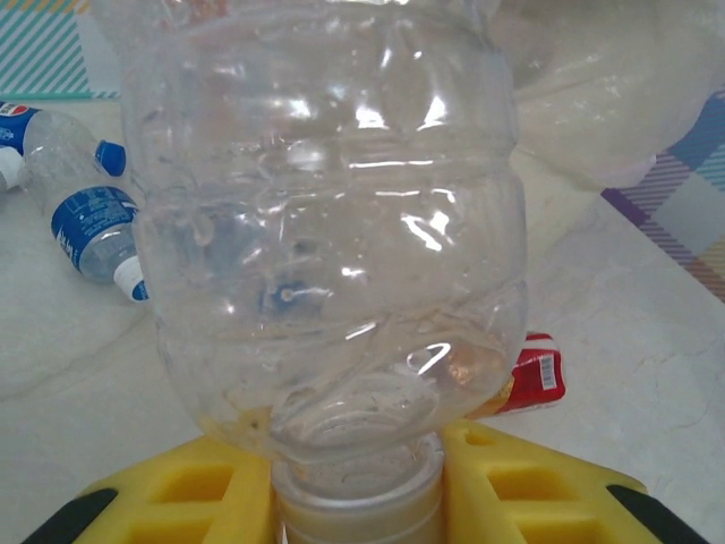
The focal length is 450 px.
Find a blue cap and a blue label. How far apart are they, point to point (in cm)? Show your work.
Blue cap: pixel (109, 153), depth ≈ 41.1 cm
Blue label: pixel (92, 210), depth ≈ 32.5 cm
Gap in the image plane ≈ 7.4 cm
Depth gap = 41.1 − 32.5 = 8.6 cm
Straight-line distance = √(gap in the image plane² + depth gap²) = √(7.4² + 8.6²) = 11.3 cm
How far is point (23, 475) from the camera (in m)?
0.261
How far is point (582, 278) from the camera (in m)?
0.524
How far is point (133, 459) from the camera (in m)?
0.281
